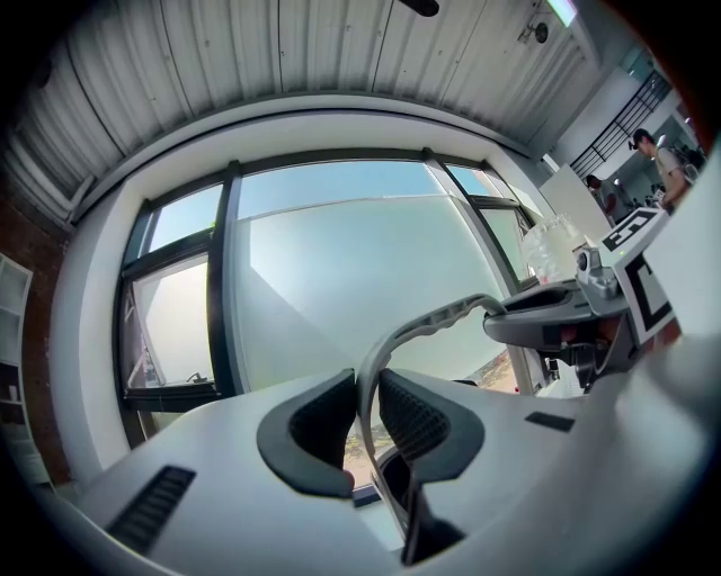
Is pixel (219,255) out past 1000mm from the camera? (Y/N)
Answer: N
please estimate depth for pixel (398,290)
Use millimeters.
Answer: about 883mm
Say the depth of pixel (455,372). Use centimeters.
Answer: about 78.1cm
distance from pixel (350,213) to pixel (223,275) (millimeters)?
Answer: about 779mm
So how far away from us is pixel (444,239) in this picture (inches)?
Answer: about 41.8in
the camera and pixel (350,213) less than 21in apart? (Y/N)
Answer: N
